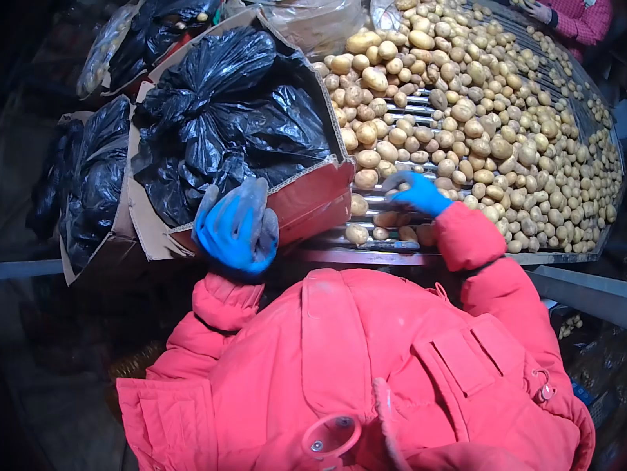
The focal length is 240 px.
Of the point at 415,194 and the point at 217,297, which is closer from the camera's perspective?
the point at 217,297

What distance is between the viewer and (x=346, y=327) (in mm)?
192

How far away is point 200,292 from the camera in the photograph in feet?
0.981

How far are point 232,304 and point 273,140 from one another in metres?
0.220

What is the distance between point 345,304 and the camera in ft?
0.738

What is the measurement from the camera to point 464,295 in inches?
13.20

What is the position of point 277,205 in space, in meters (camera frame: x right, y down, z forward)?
(-0.042, -0.035, 0.278)

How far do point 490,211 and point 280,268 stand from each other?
54.2 centimetres

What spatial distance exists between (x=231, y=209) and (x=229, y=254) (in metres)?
0.050

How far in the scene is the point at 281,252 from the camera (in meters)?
0.478

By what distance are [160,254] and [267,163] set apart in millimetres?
203

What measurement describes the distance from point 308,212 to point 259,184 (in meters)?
0.090

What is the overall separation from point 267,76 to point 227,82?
65mm

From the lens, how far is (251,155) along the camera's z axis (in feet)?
1.000

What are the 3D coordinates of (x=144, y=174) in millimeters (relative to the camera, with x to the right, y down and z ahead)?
(-292, -101, 330)

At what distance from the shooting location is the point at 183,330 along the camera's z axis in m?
0.292

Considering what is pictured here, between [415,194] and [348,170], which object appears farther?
[415,194]

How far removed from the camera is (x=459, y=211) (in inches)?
13.51

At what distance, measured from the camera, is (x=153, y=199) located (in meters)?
0.340

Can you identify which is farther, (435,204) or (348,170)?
(435,204)

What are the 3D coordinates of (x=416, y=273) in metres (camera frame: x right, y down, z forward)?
(0.551, 0.204, 1.201)
